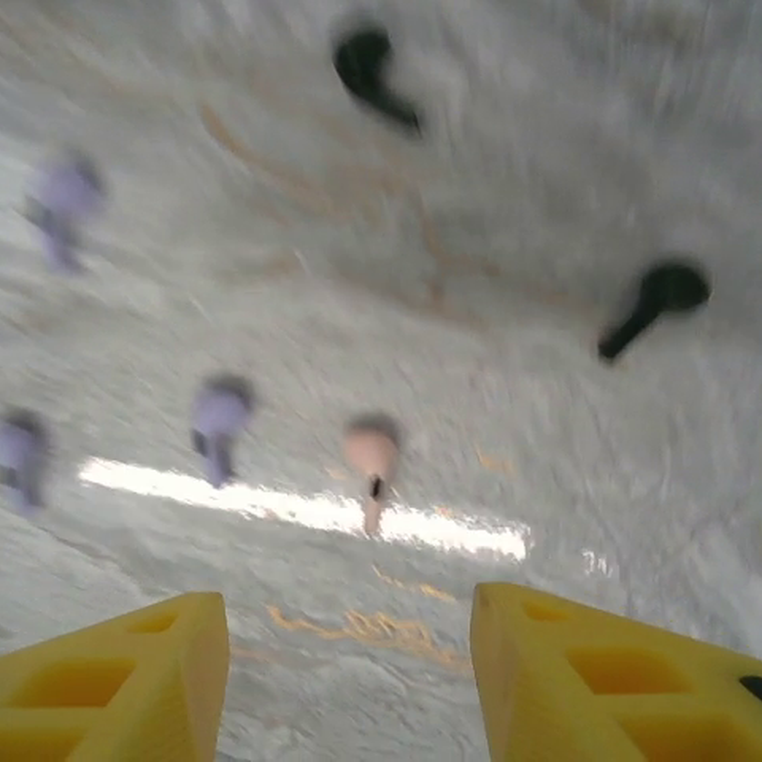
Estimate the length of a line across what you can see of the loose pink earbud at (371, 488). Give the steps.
True size ≈ 3.5 cm
Edges: (371, 427), (371, 534)
Size in the image = 534 - 427 = 107 px
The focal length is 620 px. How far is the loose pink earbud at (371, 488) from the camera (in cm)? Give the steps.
Depth = focal length · true size / size in the image = 620 · 3.5 / 107 = 20.3 cm
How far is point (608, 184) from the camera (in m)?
0.165
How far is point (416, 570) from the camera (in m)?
0.197
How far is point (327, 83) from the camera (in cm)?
17.1
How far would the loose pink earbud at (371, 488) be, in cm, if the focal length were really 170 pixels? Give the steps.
Depth = focal length · true size / size in the image = 170 · 3.5 / 107 = 5.6 cm
